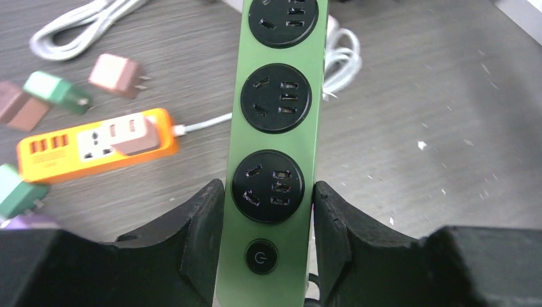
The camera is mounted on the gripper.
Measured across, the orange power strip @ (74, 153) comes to 0.05 metres.
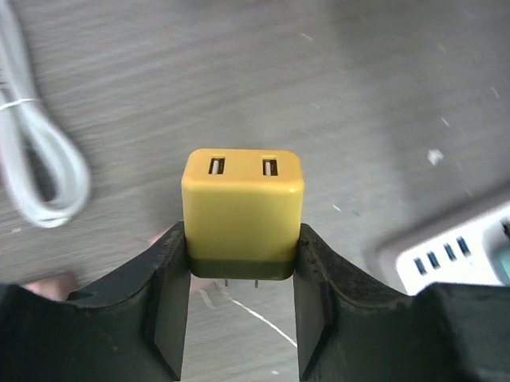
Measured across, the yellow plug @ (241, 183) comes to 0.04 metres.
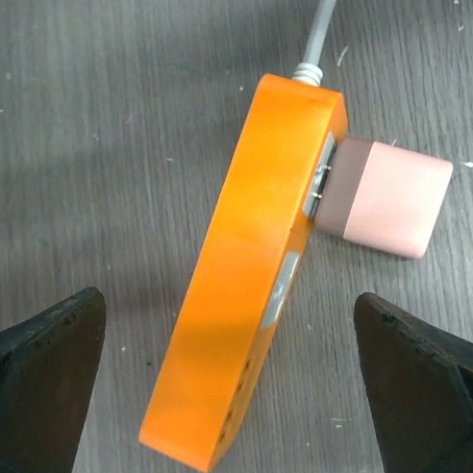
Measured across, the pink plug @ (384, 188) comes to 0.04 metres.
